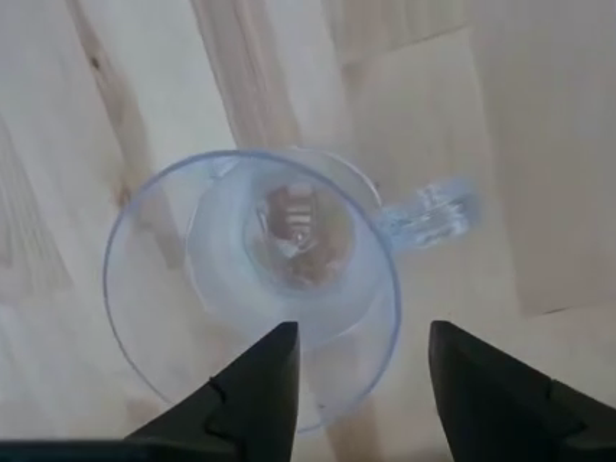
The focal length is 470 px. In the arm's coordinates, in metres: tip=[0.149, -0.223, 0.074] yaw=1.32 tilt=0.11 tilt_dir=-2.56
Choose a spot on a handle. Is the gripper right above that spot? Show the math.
Handle: pixel (433, 217)
Where the gripper would land: (367, 254)
Gap right in the picture: about 0.026 m
Gap up in the picture: about 0.016 m
Picture right, in the arm's axes = (cos(yaw), sin(yaw)) = (cos(1.32), sin(1.32)) = (0.248, 0.969)
Picture up, in the arm's axes = (-sin(yaw), cos(yaw)) = (-0.969, 0.248)
Move = gap right * picture right + gap up * picture up = 0.026 * (0.248, 0.969) + 0.016 * (-0.969, 0.248) = (-0.009, 0.029) m
Target = tip + move = (0.149, -0.223) + (-0.009, 0.029) = (0.140, -0.194) m
Length of the move = sqrt((-0.009)^2 + 0.029^2) = 0.030 m
Lined up (within 0.02 m)? 0.030 >= 0.02, so no
